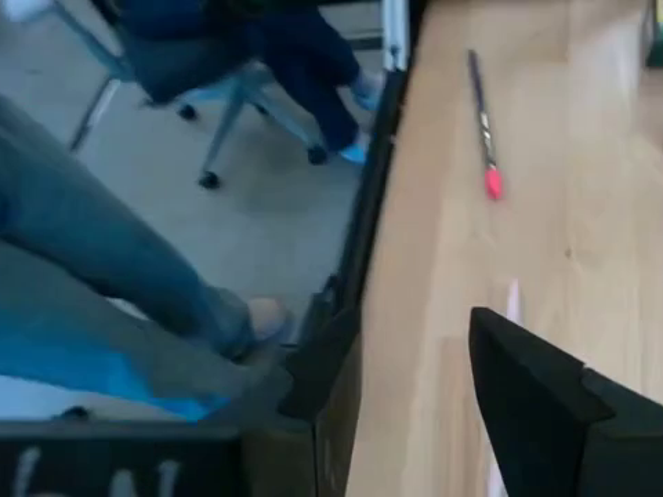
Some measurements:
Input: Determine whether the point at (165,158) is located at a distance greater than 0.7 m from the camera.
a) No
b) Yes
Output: b) Yes
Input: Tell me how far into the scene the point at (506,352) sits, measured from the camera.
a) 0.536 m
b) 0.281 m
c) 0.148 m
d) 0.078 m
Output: d) 0.078 m
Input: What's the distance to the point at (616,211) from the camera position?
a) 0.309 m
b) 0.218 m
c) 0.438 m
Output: a) 0.309 m
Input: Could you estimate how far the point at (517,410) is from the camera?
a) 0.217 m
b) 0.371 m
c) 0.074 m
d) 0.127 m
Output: c) 0.074 m
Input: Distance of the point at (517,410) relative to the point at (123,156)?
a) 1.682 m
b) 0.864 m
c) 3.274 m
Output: a) 1.682 m
